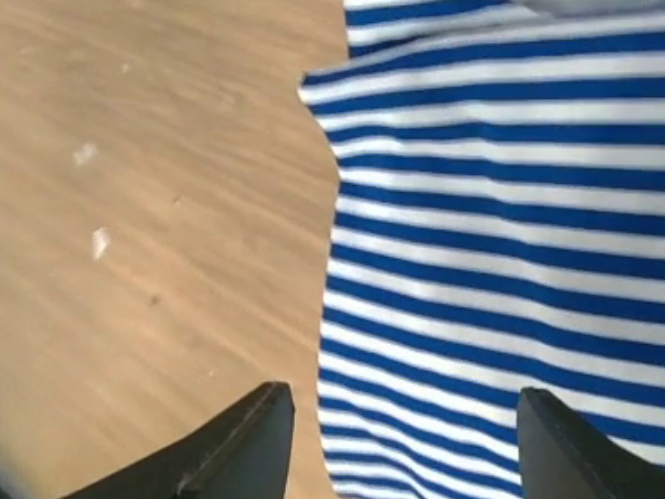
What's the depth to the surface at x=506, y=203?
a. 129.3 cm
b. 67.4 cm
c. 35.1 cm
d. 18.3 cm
d. 18.3 cm
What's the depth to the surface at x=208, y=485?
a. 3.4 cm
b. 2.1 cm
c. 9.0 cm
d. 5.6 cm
c. 9.0 cm
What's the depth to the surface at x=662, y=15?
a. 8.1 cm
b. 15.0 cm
b. 15.0 cm
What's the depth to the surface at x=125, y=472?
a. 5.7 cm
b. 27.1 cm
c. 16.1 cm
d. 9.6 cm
d. 9.6 cm
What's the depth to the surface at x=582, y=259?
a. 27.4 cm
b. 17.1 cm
b. 17.1 cm
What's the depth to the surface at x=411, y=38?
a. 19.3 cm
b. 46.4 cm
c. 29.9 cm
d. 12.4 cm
a. 19.3 cm
